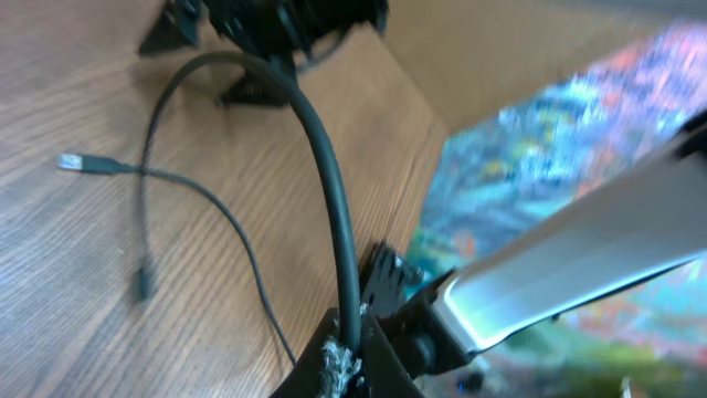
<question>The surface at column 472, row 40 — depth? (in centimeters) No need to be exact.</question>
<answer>68 centimeters or so.</answer>
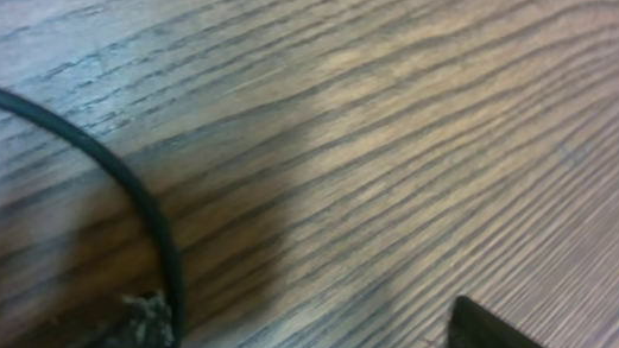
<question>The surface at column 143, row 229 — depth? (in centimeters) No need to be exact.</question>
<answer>10 centimeters or so.</answer>
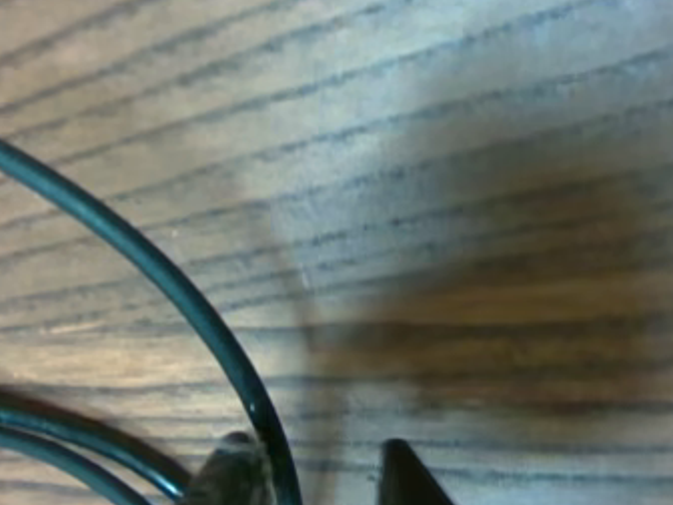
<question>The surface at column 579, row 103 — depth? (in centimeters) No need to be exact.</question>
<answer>10 centimeters or so.</answer>
